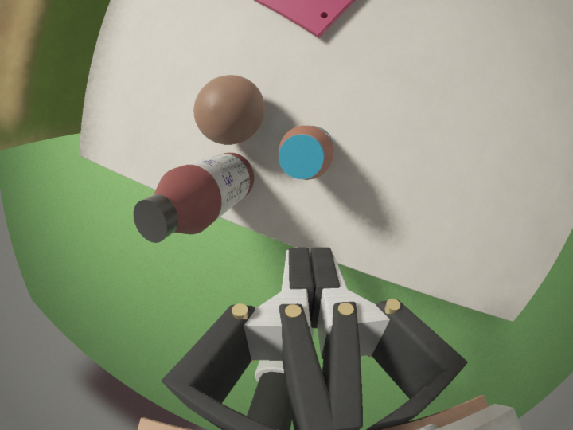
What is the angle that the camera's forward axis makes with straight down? 23 deg
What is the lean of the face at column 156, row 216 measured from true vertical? 90 deg
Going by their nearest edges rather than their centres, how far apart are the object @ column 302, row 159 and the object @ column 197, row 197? 4.8 centimeters
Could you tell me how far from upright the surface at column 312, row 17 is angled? 90 deg
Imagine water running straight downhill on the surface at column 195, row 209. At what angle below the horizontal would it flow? 62 deg
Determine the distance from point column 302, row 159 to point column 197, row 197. 7.7 centimeters
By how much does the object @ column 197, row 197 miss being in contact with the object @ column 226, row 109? 1.3 centimeters
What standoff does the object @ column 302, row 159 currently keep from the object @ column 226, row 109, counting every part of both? 2.9 centimeters
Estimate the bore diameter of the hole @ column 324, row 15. 0.7 centimeters
